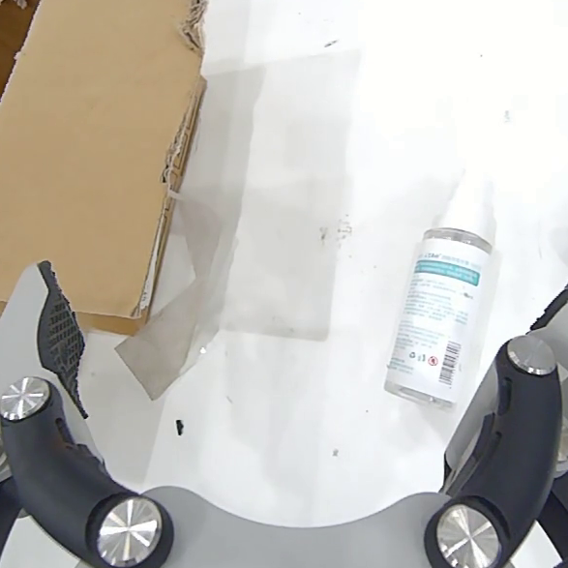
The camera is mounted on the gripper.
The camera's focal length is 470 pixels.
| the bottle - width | 3.9cm |
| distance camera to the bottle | 24.2cm |
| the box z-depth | 24.2cm |
